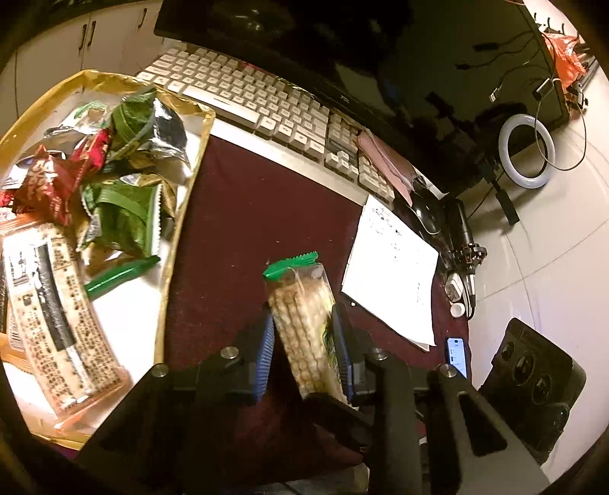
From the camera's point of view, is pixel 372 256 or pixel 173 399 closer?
pixel 173 399

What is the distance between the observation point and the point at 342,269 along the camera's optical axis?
0.788ft

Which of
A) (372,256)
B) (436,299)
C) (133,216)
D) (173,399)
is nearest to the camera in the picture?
(173,399)

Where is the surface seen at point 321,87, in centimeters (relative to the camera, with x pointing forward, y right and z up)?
(30.8, 3.1, 26.4)

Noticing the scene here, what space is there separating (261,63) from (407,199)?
12.65 inches

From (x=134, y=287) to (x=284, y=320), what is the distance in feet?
0.344

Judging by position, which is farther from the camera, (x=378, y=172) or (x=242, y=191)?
(x=378, y=172)

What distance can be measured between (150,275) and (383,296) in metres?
0.232

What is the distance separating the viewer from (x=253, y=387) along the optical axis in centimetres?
6.4

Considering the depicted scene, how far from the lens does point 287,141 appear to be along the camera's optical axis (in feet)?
0.881

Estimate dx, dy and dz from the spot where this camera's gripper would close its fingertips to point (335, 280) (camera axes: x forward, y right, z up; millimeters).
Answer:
(96, 33, 7)

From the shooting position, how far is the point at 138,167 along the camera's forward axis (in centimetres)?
13.9

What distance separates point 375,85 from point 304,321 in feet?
1.213

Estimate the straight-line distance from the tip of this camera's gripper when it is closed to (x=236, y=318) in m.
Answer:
0.057

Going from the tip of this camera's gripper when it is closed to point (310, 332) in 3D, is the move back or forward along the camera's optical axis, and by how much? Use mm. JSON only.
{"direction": "back", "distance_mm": 28}

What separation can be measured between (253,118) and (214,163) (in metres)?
0.081

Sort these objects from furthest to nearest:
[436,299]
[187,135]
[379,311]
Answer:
[436,299] > [379,311] > [187,135]

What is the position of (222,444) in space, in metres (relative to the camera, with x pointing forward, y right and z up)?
(0.110, -0.053, -0.128)

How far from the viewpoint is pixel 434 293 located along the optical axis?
327 millimetres

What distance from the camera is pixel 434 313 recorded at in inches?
11.95

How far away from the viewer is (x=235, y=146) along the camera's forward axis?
0.235m

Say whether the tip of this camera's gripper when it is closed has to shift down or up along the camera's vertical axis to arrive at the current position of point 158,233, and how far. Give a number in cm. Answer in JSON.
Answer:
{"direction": "up", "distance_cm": 4.5}

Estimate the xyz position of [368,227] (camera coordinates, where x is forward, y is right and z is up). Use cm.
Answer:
(29.6, 8.7, 3.2)

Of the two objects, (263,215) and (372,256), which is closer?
(263,215)

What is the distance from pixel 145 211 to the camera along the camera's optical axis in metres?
0.115

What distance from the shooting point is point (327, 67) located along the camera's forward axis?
0.274 metres

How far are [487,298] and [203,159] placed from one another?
50.7 cm
